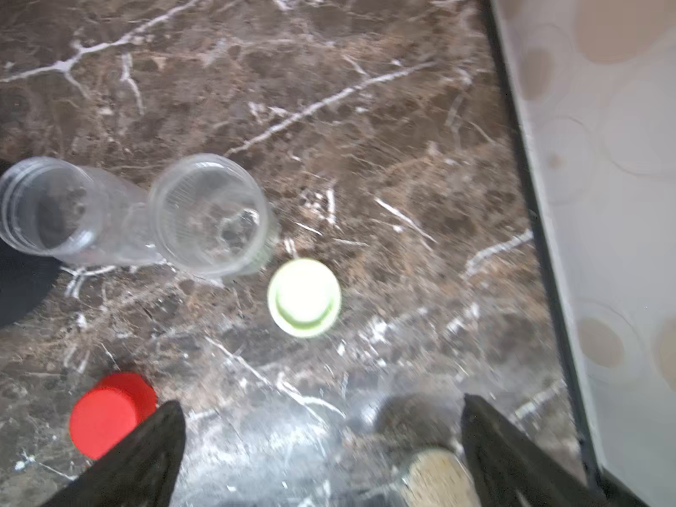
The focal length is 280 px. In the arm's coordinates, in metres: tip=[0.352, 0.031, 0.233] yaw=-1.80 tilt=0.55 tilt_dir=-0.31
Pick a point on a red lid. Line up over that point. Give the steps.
Red lid: at (108, 412)
Going straight down, the gripper lands at: (314, 318)
Gap right in the picture ≈ -0.199 m
Gap up in the picture ≈ -0.082 m
Picture right, in the arm's axes = (cos(yaw), sin(yaw)) = (cos(-1.80), sin(-1.80)) = (-0.227, -0.974)
Picture up, in the arm's axes = (-sin(yaw), cos(yaw)) = (0.974, -0.227)
Move = gap right × picture right + gap up × picture up = -0.199 × (-0.227, -0.974) + (-0.082) × (0.974, -0.227) = (-0.035, 0.212) m
Goal = tip + move = (0.352, 0.031) + (-0.035, 0.212) = (0.317, 0.243) m
Distance to move = √((-0.035)² + 0.212²) = 0.215 m
Lined up before the move (within 0.02 m)? 0.215 ≥ 0.02, so no
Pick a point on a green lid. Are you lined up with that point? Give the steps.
Green lid: at (303, 288)
Going straight down, the gripper lands at: (314, 318)
Gap right in the picture ≈ -0.012 m
Gap up in the picture ≈ 0.030 m
Picture right, in the arm's axes = (cos(yaw), sin(yaw)) = (cos(-1.80), sin(-1.80)) = (-0.227, -0.974)
Picture up, in the arm's axes = (-sin(yaw), cos(yaw)) = (0.974, -0.227)
Move = gap right × picture right + gap up × picture up = -0.012 × (-0.227, -0.974) + 0.030 × (0.974, -0.227) = (0.032, 0.005) m
Goal = tip + move = (0.352, 0.031) + (0.032, 0.005) = (0.384, 0.036) m
Distance to move = √(0.032² + 0.005²) = 0.032 m
Lined up (within 0.02 m)? 0.032 ≥ 0.02, so no
